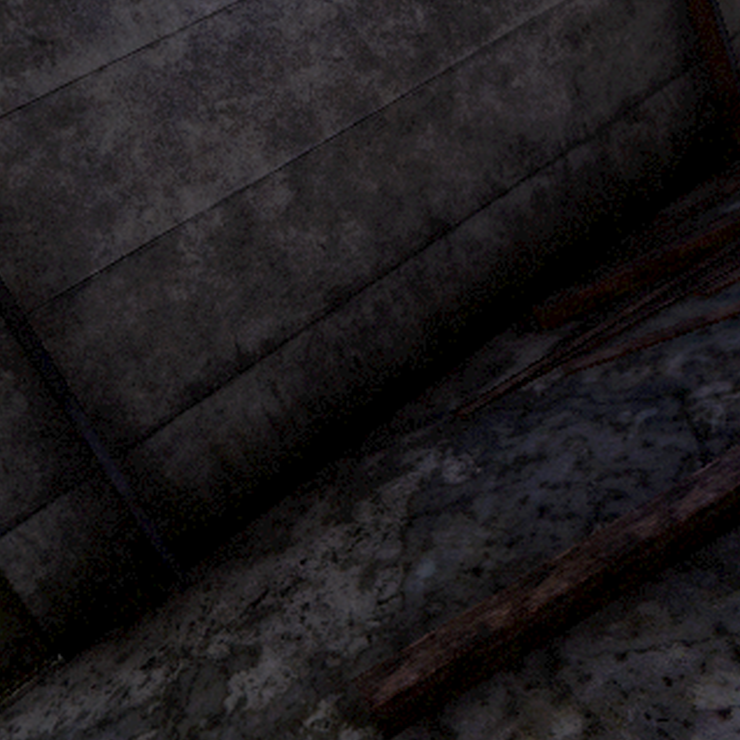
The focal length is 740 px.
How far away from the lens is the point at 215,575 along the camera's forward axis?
19.4 feet

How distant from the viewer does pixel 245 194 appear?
6153 millimetres

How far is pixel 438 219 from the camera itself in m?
7.27

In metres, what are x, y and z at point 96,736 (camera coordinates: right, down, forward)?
(-1.81, 2.41, 4.72)

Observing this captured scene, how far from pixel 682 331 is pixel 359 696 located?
378 cm

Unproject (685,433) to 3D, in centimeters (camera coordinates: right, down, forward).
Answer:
(193, 39, 516)

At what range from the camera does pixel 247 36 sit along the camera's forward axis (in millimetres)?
6053

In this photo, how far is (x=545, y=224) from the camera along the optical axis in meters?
8.01

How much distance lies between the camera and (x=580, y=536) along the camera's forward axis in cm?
468

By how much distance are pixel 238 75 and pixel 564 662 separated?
486 cm

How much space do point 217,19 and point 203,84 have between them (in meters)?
0.55

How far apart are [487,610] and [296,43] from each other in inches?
188

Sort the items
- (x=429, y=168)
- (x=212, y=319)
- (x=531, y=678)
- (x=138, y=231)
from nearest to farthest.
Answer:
(x=531, y=678) → (x=138, y=231) → (x=212, y=319) → (x=429, y=168)

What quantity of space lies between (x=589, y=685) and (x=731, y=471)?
1403 mm

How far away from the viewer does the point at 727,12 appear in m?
9.26

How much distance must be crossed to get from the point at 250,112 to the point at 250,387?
2319 millimetres

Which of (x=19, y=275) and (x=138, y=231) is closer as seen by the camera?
(x=19, y=275)

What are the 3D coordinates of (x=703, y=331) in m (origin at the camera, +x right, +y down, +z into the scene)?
(2.46, -0.30, 6.21)

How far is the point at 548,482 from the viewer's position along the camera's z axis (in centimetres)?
527

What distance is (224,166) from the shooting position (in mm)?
6031

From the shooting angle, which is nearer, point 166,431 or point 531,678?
point 531,678

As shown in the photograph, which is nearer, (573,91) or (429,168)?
(429,168)

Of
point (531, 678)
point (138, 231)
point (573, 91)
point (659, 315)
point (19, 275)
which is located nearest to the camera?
point (531, 678)
